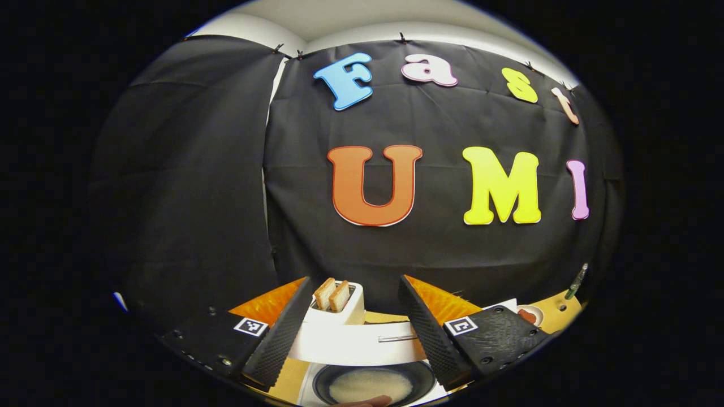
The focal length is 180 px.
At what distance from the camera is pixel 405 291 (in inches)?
5.07

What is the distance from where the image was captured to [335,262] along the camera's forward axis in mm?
564

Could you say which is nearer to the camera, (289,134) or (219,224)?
(219,224)

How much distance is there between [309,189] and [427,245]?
0.425 meters

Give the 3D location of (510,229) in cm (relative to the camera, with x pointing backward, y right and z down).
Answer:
(-43.1, 48.6, 8.4)

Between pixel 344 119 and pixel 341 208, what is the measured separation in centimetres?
35.0

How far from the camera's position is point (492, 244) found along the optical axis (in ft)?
1.482

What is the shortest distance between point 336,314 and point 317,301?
5.5cm

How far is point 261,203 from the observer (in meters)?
0.565

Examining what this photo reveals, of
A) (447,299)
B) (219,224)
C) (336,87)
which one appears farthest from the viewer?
(336,87)

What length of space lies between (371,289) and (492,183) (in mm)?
553

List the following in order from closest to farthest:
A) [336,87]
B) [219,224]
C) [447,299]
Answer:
[447,299], [219,224], [336,87]

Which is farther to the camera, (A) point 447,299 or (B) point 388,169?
(B) point 388,169

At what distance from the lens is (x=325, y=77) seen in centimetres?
55.6

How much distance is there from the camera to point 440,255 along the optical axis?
0.497 meters

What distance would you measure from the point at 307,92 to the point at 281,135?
0.246 m

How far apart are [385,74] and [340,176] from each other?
1.613 ft

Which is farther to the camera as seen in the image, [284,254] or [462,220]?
[284,254]

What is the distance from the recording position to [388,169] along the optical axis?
20.71 inches

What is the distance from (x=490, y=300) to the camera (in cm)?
44.8

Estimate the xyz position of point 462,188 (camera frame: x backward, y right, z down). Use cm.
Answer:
(-47.7, 30.6, -6.1)

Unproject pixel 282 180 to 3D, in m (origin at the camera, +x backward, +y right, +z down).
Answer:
(-0.579, -0.271, -0.104)

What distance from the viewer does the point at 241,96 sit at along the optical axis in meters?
0.443
